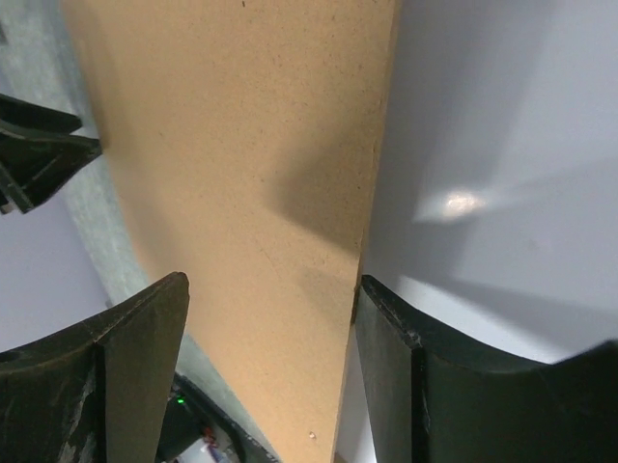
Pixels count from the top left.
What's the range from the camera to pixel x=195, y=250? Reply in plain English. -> Pixel x=195, y=250 has a depth from the camera of 28.1 centimeters.
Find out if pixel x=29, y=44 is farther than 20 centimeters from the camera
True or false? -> true
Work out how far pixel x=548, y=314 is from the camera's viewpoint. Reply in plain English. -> Seen from the camera, pixel x=548, y=314 lies at a depth of 12.9 centimeters.
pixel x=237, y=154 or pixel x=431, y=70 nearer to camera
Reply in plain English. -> Of pixel x=237, y=154 and pixel x=431, y=70, the lower depth value goes to pixel x=431, y=70.
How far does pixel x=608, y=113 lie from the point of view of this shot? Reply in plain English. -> The depth of pixel x=608, y=113 is 9.6 centimeters.
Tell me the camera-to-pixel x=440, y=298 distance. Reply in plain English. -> The distance between the lens and pixel x=440, y=298 is 15.7 centimeters.
